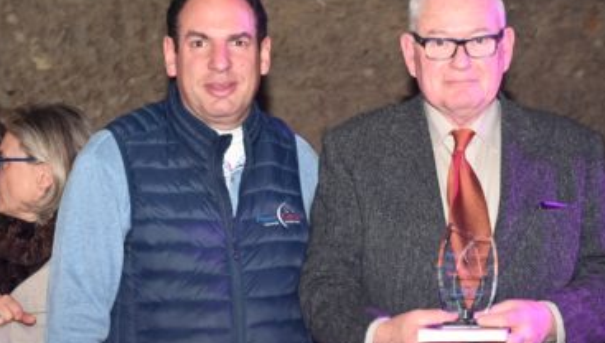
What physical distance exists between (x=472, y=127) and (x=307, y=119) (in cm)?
231

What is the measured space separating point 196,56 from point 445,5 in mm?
613

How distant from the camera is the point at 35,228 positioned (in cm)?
392

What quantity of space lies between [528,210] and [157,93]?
2582mm

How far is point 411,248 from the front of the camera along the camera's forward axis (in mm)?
2762

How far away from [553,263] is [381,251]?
15.1 inches

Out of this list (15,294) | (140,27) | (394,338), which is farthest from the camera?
(140,27)

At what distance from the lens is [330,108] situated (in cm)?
519

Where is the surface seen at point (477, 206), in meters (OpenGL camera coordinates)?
(0.38, -0.08, -2.73)

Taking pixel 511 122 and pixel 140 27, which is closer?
pixel 511 122

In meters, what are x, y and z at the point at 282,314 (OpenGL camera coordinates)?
(-0.05, -0.33, -2.92)

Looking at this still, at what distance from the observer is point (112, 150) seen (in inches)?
115

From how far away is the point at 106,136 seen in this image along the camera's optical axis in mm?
2959

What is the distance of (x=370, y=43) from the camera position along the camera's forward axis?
5.21m

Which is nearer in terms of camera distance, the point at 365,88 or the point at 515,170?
the point at 515,170

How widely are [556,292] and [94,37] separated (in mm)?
2821

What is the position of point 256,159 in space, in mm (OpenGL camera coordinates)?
(-112, 30, -3051)

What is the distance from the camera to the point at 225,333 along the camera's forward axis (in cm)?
286

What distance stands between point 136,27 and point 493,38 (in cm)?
254

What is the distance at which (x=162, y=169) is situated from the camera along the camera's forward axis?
2931 mm

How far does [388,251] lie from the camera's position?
9.11ft

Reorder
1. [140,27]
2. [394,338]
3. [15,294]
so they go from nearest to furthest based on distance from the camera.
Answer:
[394,338] < [15,294] < [140,27]
